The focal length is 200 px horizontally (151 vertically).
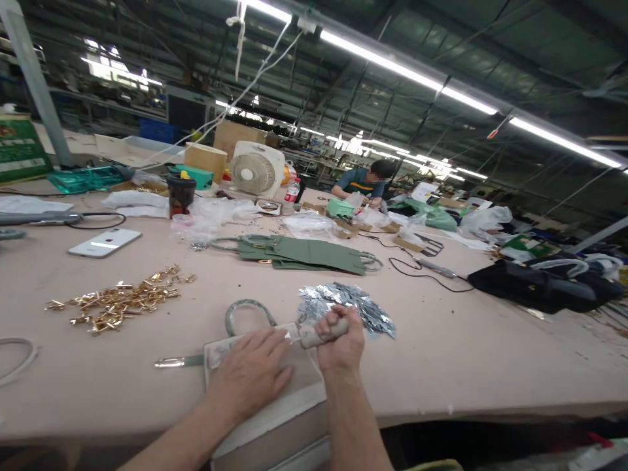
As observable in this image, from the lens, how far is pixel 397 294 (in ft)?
2.339

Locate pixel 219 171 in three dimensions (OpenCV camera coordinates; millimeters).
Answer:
(-559, -502, 1175)

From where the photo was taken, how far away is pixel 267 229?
34.22 inches

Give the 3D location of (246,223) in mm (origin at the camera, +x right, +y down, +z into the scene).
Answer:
(-289, -70, 859)

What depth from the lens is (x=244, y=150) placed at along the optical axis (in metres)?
1.055

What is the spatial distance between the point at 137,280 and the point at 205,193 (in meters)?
0.727

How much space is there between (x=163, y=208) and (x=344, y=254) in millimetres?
703

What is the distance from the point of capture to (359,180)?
2.038 metres

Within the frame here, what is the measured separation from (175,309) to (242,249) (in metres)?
0.285

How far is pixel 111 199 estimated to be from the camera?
2.118 ft

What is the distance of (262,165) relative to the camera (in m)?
1.043

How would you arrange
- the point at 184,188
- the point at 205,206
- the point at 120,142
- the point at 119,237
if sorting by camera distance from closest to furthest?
the point at 119,237, the point at 184,188, the point at 205,206, the point at 120,142

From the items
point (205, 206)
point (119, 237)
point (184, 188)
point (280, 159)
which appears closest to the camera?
point (119, 237)

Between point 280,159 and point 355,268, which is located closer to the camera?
point 355,268

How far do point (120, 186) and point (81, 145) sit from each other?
51.9 centimetres

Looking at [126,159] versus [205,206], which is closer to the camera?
[205,206]

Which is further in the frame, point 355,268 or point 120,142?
point 120,142

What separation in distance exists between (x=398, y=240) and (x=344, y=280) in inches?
26.34

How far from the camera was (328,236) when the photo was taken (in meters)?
0.940

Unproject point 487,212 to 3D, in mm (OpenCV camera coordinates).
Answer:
(1777, -321, 2189)

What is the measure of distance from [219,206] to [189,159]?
1.843 feet

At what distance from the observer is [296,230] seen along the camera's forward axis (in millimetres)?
900

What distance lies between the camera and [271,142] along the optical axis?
439.6 cm
